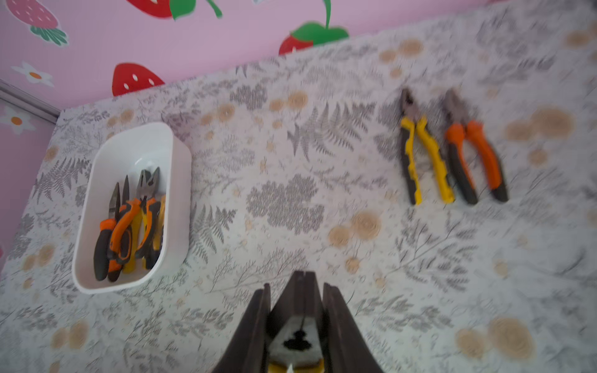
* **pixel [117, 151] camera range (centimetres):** 39.4
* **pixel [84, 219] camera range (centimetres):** 33.0
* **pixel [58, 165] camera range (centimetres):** 48.9
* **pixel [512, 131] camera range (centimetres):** 29.7
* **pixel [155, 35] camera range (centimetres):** 42.2
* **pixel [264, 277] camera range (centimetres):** 30.9
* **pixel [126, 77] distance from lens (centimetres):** 49.9
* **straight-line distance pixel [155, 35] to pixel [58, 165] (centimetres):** 36.9
